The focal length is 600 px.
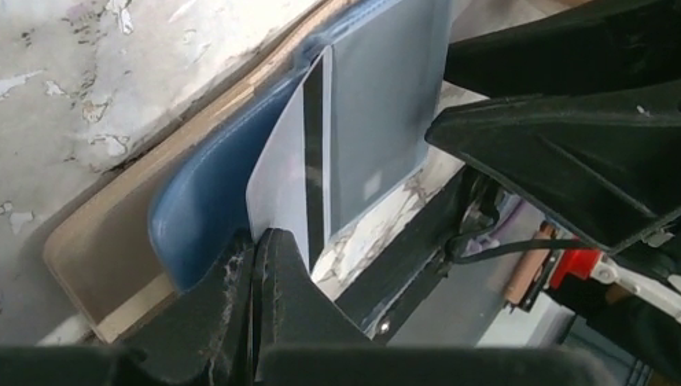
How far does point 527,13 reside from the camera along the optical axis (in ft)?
1.052

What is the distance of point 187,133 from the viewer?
133mm

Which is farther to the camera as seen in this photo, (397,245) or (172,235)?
(397,245)

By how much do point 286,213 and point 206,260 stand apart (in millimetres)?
31

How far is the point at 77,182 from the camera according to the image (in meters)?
0.113

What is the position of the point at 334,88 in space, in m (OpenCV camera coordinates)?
(-0.002, -0.030, 0.169)

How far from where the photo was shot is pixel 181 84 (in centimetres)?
12.5

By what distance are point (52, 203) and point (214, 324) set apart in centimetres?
4.8

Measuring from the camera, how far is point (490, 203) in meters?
0.415

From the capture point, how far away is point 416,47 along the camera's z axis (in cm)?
19.8

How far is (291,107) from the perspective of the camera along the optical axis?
155 mm

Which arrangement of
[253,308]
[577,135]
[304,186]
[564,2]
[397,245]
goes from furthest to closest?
[397,245] > [564,2] > [577,135] > [304,186] > [253,308]

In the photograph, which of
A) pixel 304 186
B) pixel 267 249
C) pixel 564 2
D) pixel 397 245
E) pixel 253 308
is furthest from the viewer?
pixel 397 245

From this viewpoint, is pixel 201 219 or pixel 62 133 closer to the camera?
pixel 62 133

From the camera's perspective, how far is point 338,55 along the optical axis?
0.163m

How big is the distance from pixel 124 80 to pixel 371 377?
94 millimetres

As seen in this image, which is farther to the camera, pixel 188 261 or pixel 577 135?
pixel 577 135

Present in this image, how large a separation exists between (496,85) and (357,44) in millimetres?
91

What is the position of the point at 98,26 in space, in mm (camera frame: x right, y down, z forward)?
(-43, -29, 100)

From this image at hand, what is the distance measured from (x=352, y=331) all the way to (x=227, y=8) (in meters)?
0.077

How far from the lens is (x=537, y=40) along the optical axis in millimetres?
221

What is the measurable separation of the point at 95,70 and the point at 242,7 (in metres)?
0.039

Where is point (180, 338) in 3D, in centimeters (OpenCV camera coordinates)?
(-2.1, 1.9, 7.9)
